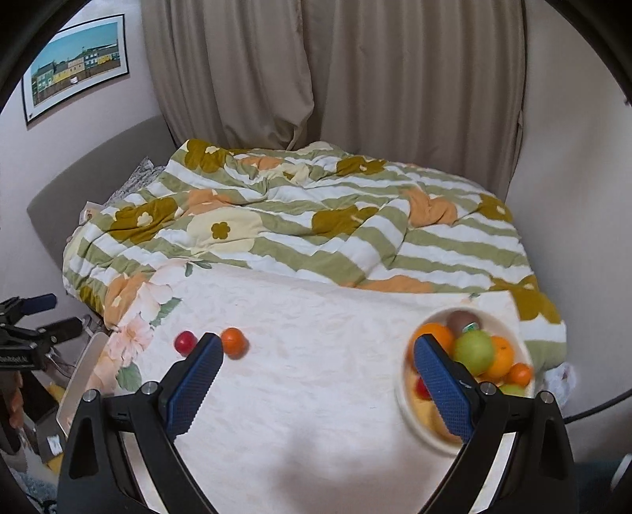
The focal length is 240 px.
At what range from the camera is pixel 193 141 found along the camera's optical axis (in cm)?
95.9

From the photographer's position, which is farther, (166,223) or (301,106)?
(301,106)

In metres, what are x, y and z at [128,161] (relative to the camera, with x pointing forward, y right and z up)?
(0.982, -1.093, 0.627)

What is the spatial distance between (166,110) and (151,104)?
14.0 centimetres

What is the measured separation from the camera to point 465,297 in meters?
0.34

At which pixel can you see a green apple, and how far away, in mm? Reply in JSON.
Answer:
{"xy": [474, 352], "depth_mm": 202}

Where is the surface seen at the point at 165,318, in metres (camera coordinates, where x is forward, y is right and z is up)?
(0.334, -0.245, -0.077)

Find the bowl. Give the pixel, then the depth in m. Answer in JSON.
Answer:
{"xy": [411, 411], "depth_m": 0.205}

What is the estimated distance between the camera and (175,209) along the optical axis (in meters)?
0.85

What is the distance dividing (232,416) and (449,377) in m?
0.26

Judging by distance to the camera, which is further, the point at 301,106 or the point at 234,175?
the point at 301,106

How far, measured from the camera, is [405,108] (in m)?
0.98

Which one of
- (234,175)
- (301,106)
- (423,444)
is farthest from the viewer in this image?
(301,106)

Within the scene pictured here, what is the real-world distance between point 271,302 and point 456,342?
254 millimetres

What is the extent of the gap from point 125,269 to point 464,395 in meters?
0.97

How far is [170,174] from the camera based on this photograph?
36.67 inches

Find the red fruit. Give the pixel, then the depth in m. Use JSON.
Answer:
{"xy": [185, 342], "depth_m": 0.283}

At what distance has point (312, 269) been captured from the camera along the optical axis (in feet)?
1.84

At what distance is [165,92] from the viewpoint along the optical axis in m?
1.01

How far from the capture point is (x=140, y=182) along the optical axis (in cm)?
100.2
